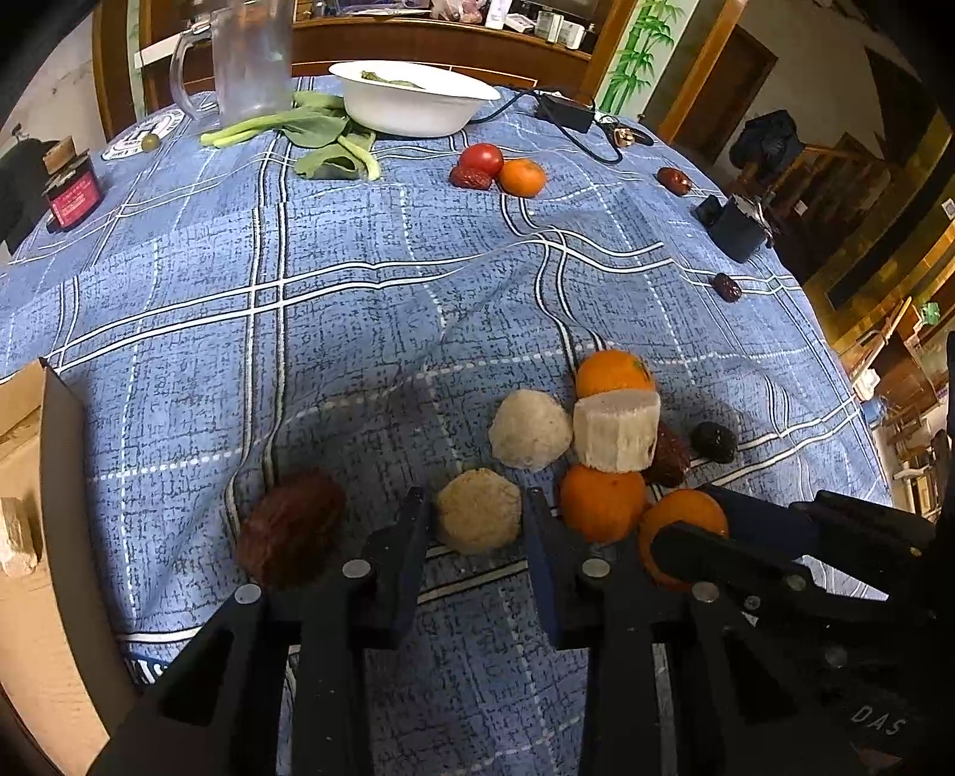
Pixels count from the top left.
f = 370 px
- larger camera distance the white bowl or the pale ball: The white bowl
- the cut white chunk at (x=618, y=430) ↔ the blue checked tablecloth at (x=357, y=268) distance: 5.5 inches
- range the pale ball at (x=530, y=427) to the dark brown fruit at (x=293, y=527): 3.4 inches
- the pale ball width across: 1.2 inches
- nearer the camera, the tan round fruit at (x=477, y=526) or the tomato: The tan round fruit
